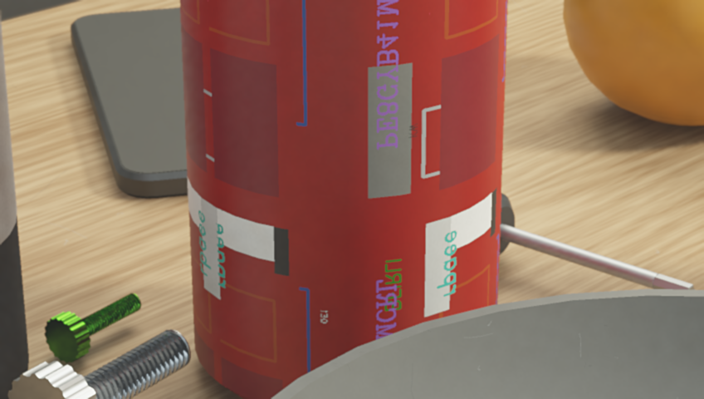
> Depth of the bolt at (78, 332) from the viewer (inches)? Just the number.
17.6
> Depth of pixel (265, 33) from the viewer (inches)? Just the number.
15.1
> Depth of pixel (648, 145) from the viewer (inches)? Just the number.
22.8
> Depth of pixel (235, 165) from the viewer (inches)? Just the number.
15.8
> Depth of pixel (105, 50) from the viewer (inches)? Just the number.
25.1
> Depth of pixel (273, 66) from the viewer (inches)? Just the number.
15.2
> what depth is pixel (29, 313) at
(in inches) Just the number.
18.7
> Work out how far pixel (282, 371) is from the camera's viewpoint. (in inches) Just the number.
16.3
